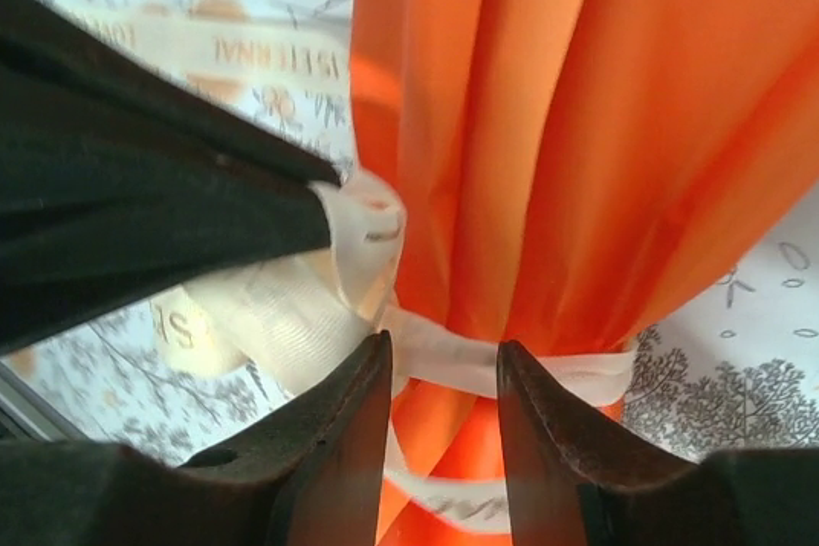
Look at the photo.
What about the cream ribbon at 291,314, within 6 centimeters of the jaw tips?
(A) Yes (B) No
A
